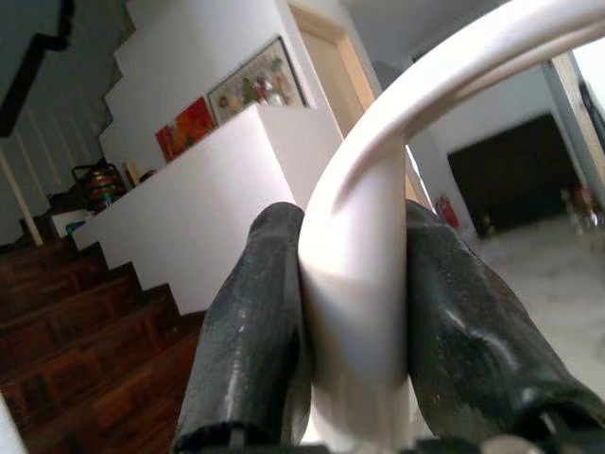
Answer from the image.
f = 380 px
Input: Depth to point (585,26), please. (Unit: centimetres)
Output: It's 7 cm away.
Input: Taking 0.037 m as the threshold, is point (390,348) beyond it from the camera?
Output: yes
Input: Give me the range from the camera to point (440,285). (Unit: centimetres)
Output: Roughly 6 cm from the viewpoint.
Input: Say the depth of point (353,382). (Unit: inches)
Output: 3 in or so.
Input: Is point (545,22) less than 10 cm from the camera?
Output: yes
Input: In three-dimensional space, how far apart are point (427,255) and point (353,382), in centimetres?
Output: Roughly 3 cm in a straight line.
